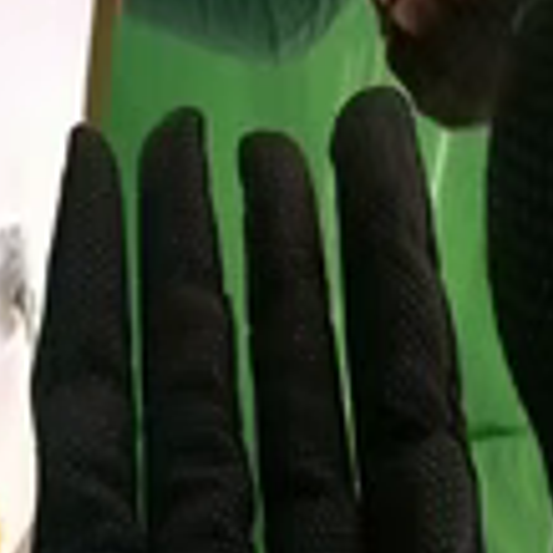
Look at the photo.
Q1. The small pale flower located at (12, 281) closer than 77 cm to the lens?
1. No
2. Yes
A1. 2. Yes

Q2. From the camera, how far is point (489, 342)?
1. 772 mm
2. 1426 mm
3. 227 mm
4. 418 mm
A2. 2. 1426 mm

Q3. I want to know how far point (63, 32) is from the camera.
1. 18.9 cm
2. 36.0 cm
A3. 2. 36.0 cm

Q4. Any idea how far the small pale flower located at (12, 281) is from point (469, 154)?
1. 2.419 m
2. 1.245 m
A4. 2. 1.245 m

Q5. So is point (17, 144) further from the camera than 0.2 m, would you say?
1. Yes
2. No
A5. 1. Yes

